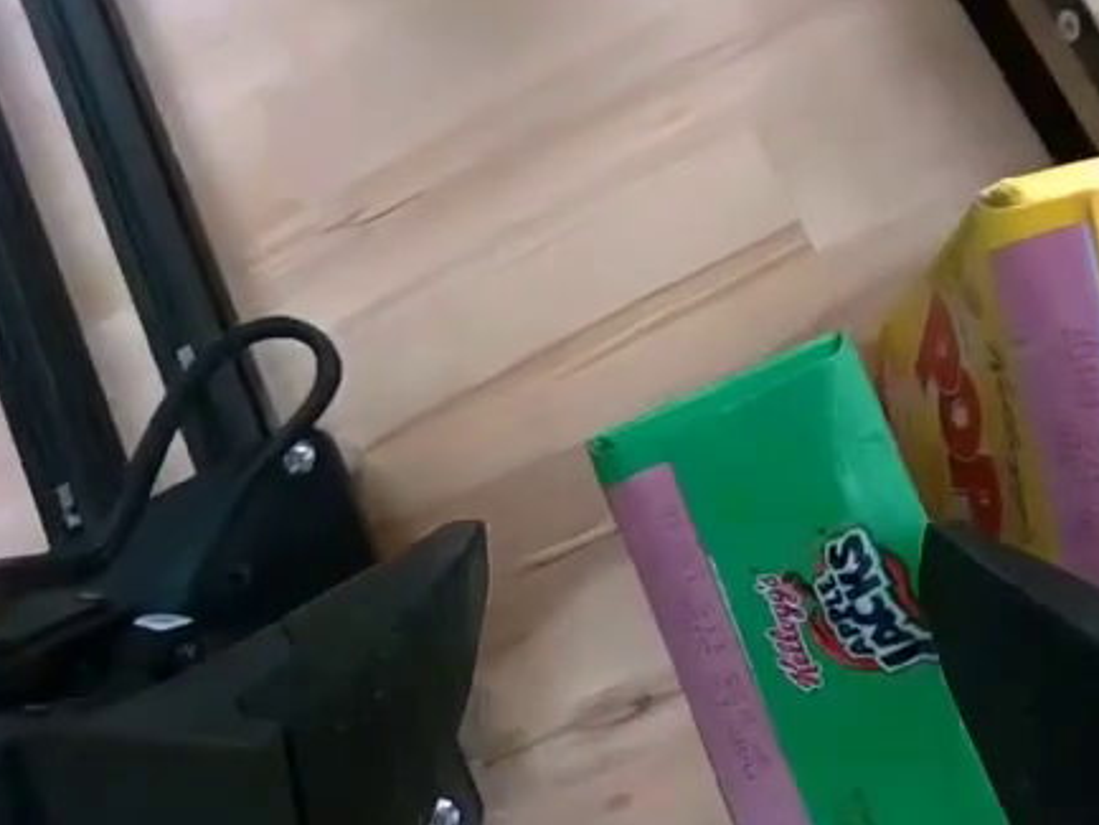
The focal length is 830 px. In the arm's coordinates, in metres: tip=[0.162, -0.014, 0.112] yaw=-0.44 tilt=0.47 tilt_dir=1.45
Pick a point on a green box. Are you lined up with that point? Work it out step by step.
Green box: at (767, 511)
Where the gripper would land: (723, 552)
Error right in the picture ≈ 0.006 m
Error up in the picture ≈ 0.006 m
Picture right, in the arm's axes = (cos(yaw), sin(yaw)) = (cos(-0.44), sin(-0.44)) = (0.905, -0.426)
Picture up, in the arm's axes = (-sin(yaw), cos(yaw)) = (0.426, 0.905)
Move = error right × picture right + error up × picture up = 0.006 × (0.905, -0.426) + 0.006 × (0.426, 0.905) = (0.008, 0.003) m
Target = tip + move = (0.162, -0.014) + (0.008, 0.003) = (0.170, -0.011) m
Length of the move = √(0.008² + 0.003²) = 0.009 m
Lined up (within 0.02 m)? 0.009 < 0.02, so yes
